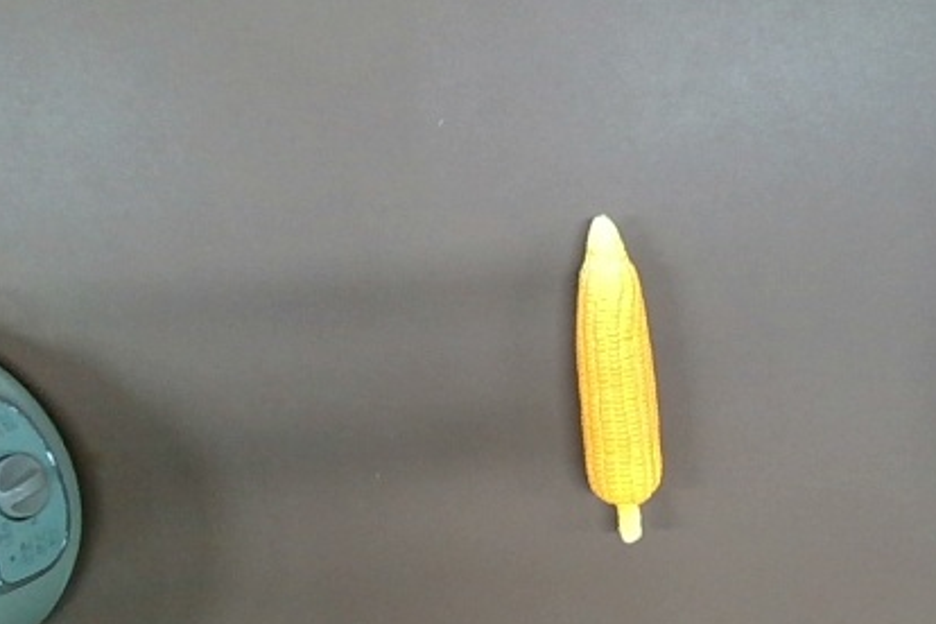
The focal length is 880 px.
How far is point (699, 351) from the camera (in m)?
0.57
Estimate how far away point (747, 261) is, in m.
0.56
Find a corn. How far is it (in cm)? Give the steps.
Position in the image: (618, 401)
Endpoints: (604, 218), (629, 540)
Size in the image = sqrt((629 - 604)**2 + (540 - 218)**2) = 323 px
True size ~ 21.5 cm
Depth = focal length * true size / size in the image = 880 * 21.5 / 323 = 58.6 cm
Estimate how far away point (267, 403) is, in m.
0.60
